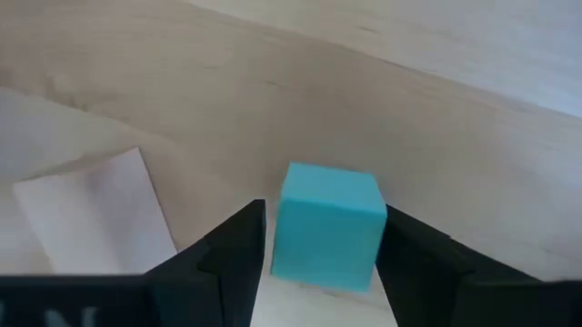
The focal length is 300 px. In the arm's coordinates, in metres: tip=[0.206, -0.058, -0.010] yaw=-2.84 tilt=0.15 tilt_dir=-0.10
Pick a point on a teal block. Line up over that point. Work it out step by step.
Teal block: at (326, 224)
Where the gripper would land: (319, 211)
Offset right in the image ≈ 0.003 m
Offset up in the image ≈ 0.007 m (measured in the arm's xy plane; from this camera angle, the point appears below the landing spot)
Image right, in the arm's axes = (cos(yaw), sin(yaw)) = (cos(-2.84), sin(-2.84)) = (-0.955, -0.297)
Image up, in the arm's axes = (-sin(yaw), cos(yaw)) = (0.297, -0.955)
Move = offset right × image right + offset up × image up = 0.003 × (-0.955, -0.297) + 0.007 × (0.297, -0.955) = (-0.001, -0.008) m
Goal = tip + move = (0.206, -0.058) + (-0.001, -0.008) = (0.205, -0.066) m
Length of the move = √((-0.001)² + (-0.008)²) = 0.008 m
Already lined up (within 0.02 m)? 0.008 < 0.02, so yes
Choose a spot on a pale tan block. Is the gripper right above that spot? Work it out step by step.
Pale tan block: at (90, 213)
Where the gripper would land: (319, 211)
Offset right in the image ≈ -0.077 m
Offset up in the image ≈ 0.004 m
Image right, in the arm's axes = (cos(yaw), sin(yaw)) = (cos(-2.84), sin(-2.84)) = (-0.955, -0.297)
Image up, in the arm's axes = (-sin(yaw), cos(yaw)) = (0.297, -0.955)
Move = offset right × image right + offset up × image up = -0.077 × (-0.955, -0.297) + 0.004 × (0.297, -0.955) = (0.075, 0.019) m
Goal = tip + move = (0.206, -0.058) + (0.075, 0.019) = (0.281, -0.039) m
Length of the move = √(0.075² + 0.019²) = 0.077 m
Lined up (within 0.02 m)? 0.077 ≥ 0.02, so no
